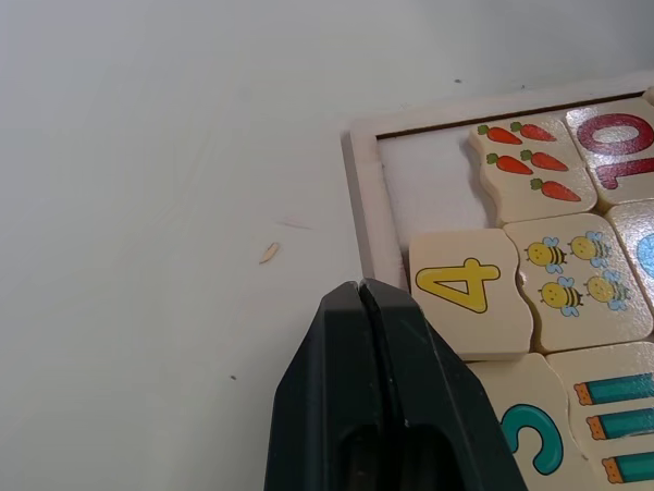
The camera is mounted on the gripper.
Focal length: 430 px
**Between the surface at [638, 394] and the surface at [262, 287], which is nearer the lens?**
surface at [638, 394]

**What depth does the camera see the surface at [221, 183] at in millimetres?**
143

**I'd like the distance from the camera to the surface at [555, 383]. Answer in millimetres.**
100

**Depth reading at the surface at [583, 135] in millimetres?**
132

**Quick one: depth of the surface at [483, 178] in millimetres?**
130

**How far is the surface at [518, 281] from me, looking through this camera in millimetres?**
114

